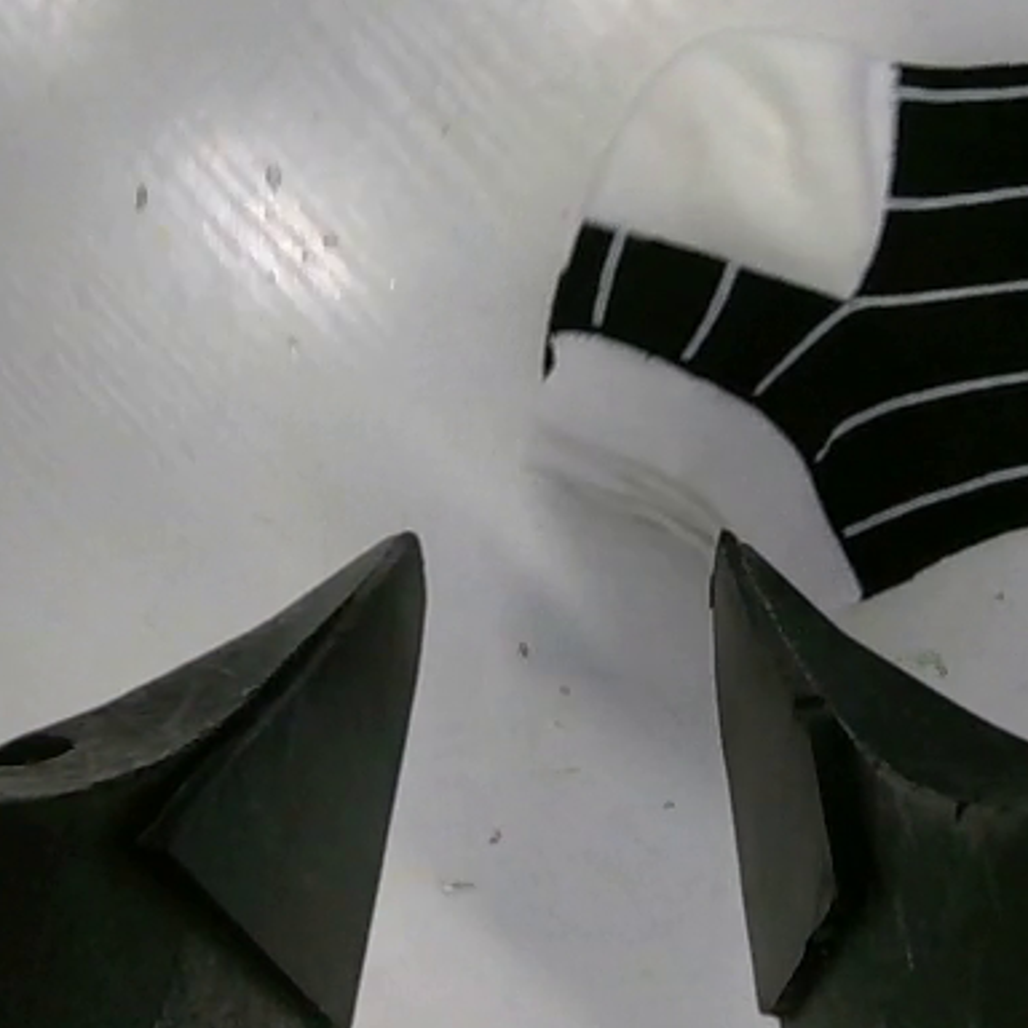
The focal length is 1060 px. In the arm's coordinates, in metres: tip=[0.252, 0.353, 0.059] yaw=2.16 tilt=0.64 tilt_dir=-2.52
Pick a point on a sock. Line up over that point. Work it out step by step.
Sock: pixel (887, 317)
Going straight down, the gripper lands at: (582, 476)
Gap right in the image ≈ 0.053 m
Gap up in the image ≈ 0.029 m
Image right, in the arm's axes = (cos(yaw), sin(yaw)) = (cos(2.16), sin(2.16)) = (-0.556, 0.831)
Image up, in the arm's axes = (-sin(yaw), cos(yaw)) = (-0.831, -0.556)
Move = gap right × image right + gap up × image up = 0.053 × (-0.556, 0.831) + 0.029 × (-0.831, -0.556) = (-0.054, 0.028) m
New position = tip + move = (0.252, 0.353) + (-0.054, 0.028) = (0.198, 0.381) m
Length of the move = √((-0.054)² + 0.028²) = 0.061 m
Lined up already (within 0.02 m)? 0.061 ≥ 0.02, so no
